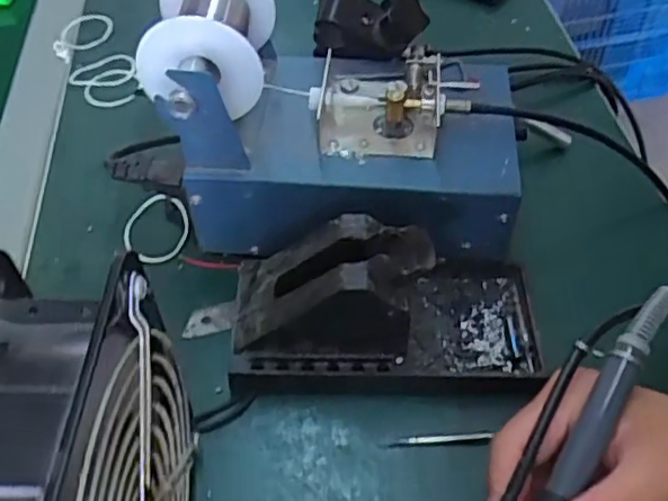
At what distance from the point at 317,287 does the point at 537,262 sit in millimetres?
228

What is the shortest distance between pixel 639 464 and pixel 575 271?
25.8 cm

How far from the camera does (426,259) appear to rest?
344mm

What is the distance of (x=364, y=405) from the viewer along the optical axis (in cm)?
37.6

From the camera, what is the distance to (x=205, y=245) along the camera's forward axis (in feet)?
1.403

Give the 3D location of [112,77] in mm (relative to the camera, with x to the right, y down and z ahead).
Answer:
(-175, -137, 555)

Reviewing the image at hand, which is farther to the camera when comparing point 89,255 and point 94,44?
point 94,44

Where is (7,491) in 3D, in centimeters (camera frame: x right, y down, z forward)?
(-8.7, 6.4, 19.4)

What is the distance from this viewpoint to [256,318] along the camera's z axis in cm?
37.0

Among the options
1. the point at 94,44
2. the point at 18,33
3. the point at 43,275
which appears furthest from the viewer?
the point at 18,33

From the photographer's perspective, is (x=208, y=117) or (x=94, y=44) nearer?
(x=208, y=117)

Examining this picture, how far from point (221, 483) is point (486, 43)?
388mm

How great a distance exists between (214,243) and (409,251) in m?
0.131

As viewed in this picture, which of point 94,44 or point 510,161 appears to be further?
point 94,44

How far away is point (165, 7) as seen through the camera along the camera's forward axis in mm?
423

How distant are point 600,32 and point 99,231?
4.512 ft

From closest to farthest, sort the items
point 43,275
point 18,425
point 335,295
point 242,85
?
point 18,425 < point 335,295 < point 242,85 < point 43,275

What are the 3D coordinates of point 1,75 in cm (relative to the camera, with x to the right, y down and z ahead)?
(-36.3, -19.1, 76.8)

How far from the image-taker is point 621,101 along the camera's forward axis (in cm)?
57.7

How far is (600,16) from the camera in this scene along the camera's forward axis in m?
1.508

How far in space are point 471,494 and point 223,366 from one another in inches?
5.62

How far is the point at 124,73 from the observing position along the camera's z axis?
55.6 centimetres

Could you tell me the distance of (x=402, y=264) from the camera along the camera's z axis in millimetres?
343
